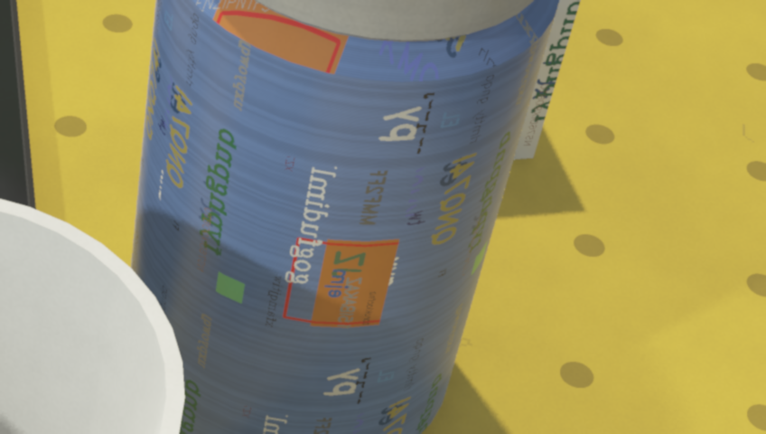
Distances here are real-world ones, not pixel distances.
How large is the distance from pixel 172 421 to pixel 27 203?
6.34 inches

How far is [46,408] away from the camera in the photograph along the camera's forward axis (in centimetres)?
33.3

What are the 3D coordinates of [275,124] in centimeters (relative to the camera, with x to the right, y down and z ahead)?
(-2.0, -1.7, 31.9)

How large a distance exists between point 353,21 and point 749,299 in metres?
0.196

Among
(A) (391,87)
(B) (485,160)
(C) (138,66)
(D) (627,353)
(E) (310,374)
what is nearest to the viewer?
(A) (391,87)

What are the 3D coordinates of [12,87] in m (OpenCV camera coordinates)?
(-0.098, -0.034, 0.462)

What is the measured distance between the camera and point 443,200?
0.337m

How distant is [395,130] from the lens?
1.044ft

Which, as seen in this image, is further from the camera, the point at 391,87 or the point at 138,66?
the point at 138,66

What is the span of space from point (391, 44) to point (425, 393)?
105 mm

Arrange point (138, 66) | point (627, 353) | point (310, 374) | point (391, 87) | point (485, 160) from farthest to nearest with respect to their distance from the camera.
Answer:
point (138, 66), point (627, 353), point (310, 374), point (485, 160), point (391, 87)

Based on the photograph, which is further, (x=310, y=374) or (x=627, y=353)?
(x=627, y=353)

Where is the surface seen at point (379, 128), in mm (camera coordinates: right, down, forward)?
(-1, -16, 317)

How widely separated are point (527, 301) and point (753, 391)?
6.1 centimetres

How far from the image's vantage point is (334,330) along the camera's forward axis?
35.4 cm

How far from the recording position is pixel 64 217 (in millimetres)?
442

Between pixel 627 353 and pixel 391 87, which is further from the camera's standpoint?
pixel 627 353

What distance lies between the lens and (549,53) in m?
0.461

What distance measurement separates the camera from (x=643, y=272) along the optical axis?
1.518 feet

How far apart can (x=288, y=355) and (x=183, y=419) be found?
3.9cm

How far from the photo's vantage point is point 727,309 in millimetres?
458

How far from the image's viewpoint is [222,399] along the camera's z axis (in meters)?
0.374

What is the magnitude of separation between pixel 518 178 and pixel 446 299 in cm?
12.2
